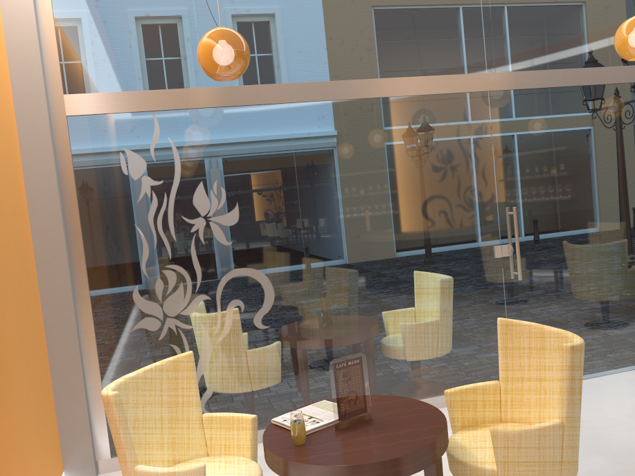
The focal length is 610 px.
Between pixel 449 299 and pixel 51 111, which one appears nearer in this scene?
pixel 51 111

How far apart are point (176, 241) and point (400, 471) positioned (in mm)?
2516

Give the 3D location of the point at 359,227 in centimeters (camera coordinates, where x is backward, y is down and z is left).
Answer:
(-472, -8, -33)

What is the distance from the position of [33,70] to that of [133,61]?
2.09 feet

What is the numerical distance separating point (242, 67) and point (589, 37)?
3253mm

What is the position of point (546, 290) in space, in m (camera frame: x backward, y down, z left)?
(-5.11, 0.45, -1.93)

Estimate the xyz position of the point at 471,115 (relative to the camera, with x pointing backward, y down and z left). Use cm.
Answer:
(-490, -98, -124)

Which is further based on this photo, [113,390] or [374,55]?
[374,55]

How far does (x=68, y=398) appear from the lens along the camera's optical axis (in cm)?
419

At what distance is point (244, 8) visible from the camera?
14.6 feet

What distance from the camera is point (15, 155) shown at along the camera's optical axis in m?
3.95

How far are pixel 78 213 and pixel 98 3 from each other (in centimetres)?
144

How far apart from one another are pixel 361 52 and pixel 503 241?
189 cm

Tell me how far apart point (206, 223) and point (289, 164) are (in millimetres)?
745

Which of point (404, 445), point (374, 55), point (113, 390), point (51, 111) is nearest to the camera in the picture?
point (404, 445)

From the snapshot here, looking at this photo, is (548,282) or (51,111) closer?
(51,111)

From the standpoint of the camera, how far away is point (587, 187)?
5.17 meters

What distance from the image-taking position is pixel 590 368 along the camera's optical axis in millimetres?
5233

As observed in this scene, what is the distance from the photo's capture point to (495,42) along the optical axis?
4.93m

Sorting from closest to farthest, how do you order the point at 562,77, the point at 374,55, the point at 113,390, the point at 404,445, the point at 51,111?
the point at 404,445, the point at 113,390, the point at 51,111, the point at 374,55, the point at 562,77

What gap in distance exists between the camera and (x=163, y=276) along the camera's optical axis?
4.40 metres

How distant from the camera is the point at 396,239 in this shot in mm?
4788

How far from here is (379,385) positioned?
15.7 ft
